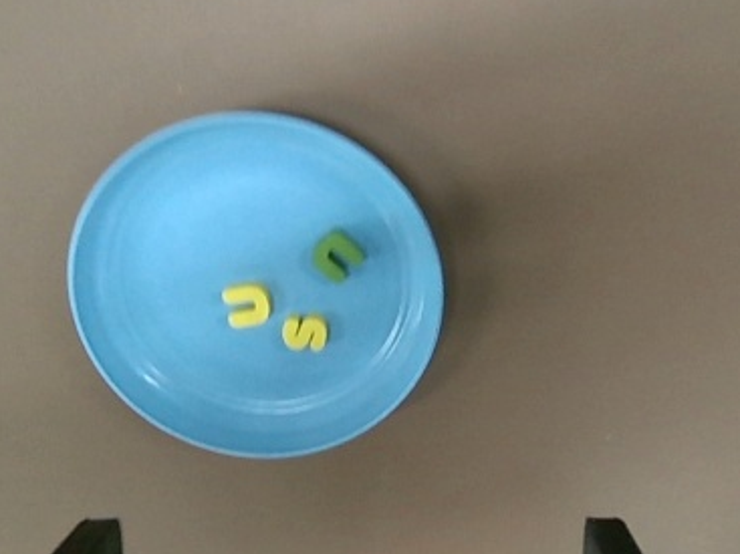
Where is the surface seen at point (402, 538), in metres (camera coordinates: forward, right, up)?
(0.505, 0.021, -0.167)

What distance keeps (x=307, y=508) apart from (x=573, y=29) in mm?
325

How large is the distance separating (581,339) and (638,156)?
0.111 m

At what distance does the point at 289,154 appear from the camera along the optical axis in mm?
404

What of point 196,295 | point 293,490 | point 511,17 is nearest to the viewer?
point 511,17

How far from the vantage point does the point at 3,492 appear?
1.639ft

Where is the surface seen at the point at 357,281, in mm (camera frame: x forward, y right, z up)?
(431, -6, -2)

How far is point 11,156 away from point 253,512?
0.839 ft

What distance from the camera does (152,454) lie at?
19.14 inches

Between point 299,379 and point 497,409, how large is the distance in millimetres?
119

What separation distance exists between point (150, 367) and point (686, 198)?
31.1cm

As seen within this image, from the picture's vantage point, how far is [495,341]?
451 millimetres

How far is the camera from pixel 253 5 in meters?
0.385

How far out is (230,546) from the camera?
1.677 ft

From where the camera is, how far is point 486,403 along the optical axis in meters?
0.467

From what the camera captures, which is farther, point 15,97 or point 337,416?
point 337,416

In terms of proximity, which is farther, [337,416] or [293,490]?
[293,490]

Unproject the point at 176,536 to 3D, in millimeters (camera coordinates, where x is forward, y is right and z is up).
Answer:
(509, -123, -165)

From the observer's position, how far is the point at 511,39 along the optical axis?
0.387m

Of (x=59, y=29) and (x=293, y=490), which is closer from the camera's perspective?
(x=59, y=29)

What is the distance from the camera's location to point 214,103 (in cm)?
40.4

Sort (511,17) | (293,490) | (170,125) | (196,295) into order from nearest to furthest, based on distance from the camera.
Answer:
(511,17) → (170,125) → (196,295) → (293,490)

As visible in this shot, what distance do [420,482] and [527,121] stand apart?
231 millimetres
